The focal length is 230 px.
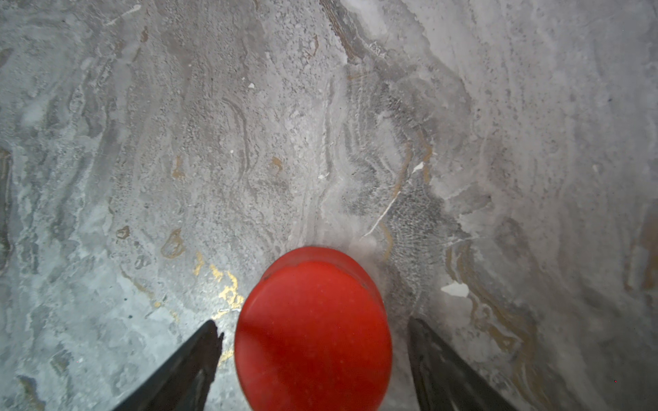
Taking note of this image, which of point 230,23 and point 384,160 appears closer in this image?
point 384,160

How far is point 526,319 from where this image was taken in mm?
111

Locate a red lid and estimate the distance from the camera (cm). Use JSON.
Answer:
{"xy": [313, 331], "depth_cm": 8.8}

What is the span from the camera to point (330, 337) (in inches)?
3.42

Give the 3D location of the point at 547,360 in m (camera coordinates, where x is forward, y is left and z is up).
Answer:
(0.108, -0.109, -0.069)

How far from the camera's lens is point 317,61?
0.469ft

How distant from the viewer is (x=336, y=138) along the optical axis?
134 millimetres

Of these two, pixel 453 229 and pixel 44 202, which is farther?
pixel 44 202

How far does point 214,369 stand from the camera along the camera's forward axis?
90mm

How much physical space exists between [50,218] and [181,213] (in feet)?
0.290

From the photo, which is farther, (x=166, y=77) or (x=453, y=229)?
(x=166, y=77)

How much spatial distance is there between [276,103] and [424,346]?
0.447 ft

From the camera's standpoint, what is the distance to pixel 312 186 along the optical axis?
131 millimetres

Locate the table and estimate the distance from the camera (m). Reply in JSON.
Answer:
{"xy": [249, 142], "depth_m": 0.139}

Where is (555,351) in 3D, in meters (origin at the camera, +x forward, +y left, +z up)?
(0.108, -0.113, -0.065)

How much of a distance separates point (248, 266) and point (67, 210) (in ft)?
0.406

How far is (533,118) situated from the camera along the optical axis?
0.125 m

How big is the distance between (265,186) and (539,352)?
15.7 cm

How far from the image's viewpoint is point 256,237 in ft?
0.426
